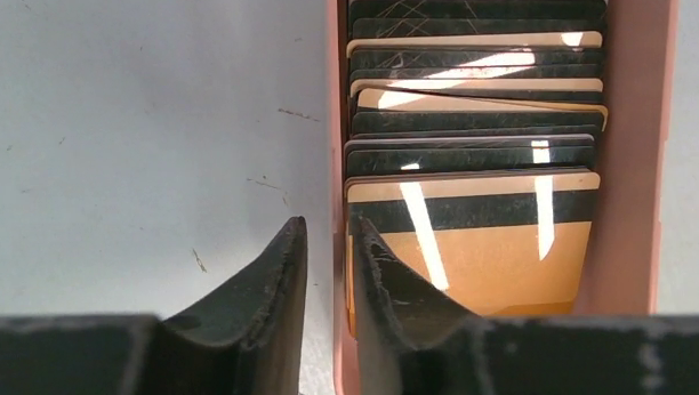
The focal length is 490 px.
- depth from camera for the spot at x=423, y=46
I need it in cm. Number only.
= 15.7
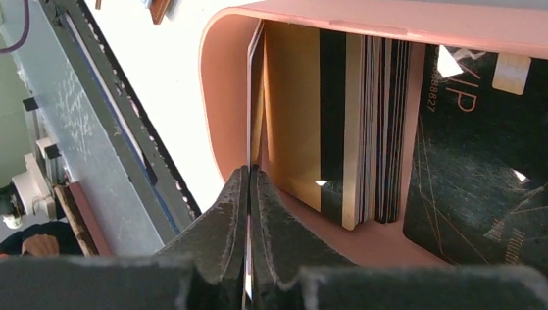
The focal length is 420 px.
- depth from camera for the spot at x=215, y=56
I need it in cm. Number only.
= 18.4
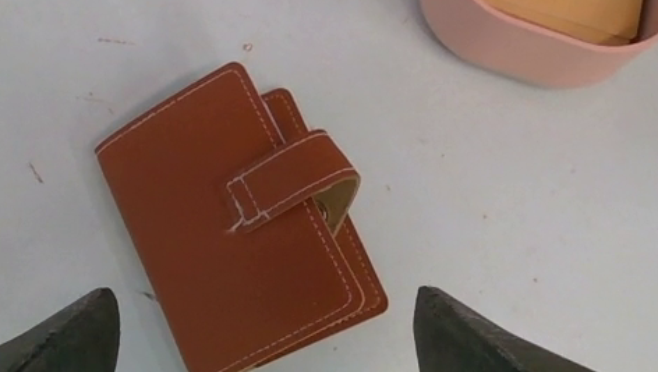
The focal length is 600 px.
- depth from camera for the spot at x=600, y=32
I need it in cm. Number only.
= 26.4
